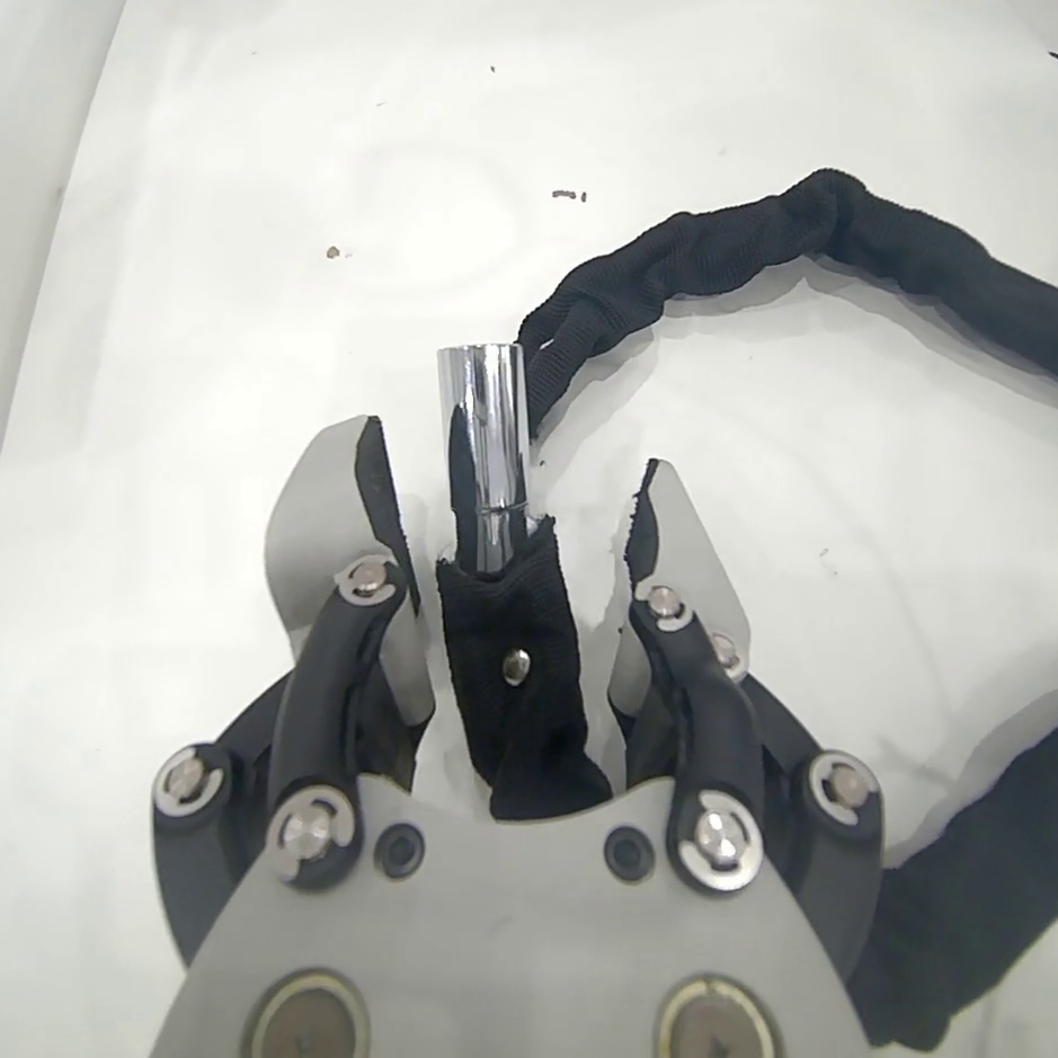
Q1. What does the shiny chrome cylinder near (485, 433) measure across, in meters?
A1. 0.016 meters

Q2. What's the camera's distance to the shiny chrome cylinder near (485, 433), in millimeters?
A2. 111 millimeters

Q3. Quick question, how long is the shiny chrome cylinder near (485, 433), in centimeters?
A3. 4.7 centimeters

